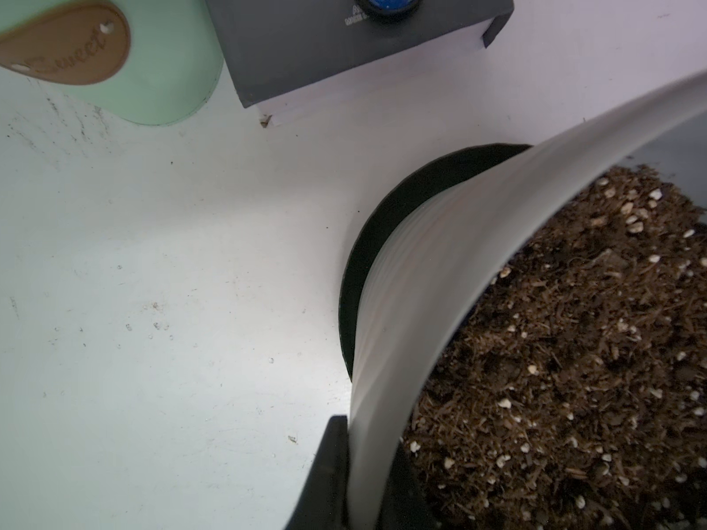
Input: Find the left/right offset of the soil @ (599,392) relative to the tips of the gripper. Tell me briefly.
Output: Looks like 10.7 cm to the right.
